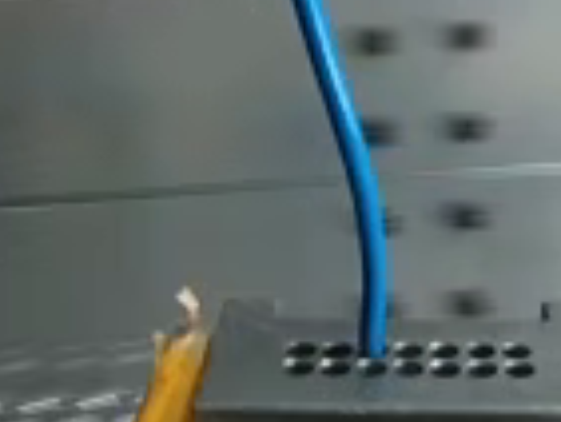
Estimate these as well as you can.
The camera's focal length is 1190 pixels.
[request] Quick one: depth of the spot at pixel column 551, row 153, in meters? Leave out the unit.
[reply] 0.394
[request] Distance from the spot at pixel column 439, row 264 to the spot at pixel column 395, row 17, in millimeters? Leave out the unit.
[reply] 84
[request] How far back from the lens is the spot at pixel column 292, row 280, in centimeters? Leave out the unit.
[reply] 40.9
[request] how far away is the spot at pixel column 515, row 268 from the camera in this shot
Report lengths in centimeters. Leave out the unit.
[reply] 40.2
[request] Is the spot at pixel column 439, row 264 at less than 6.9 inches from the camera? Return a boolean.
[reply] False
